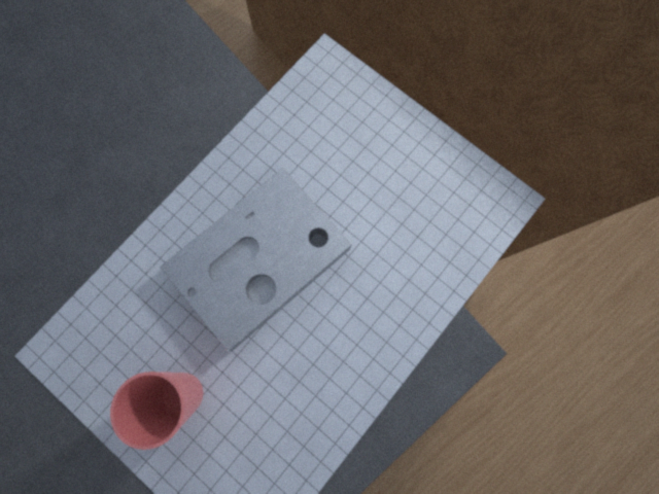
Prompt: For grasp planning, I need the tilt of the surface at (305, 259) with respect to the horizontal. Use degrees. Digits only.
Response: 0

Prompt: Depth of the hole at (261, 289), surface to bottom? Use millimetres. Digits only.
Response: 19

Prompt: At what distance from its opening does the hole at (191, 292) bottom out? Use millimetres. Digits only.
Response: 5

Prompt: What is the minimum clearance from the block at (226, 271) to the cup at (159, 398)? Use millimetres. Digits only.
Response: 49

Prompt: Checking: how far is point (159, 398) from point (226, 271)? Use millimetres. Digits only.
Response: 163

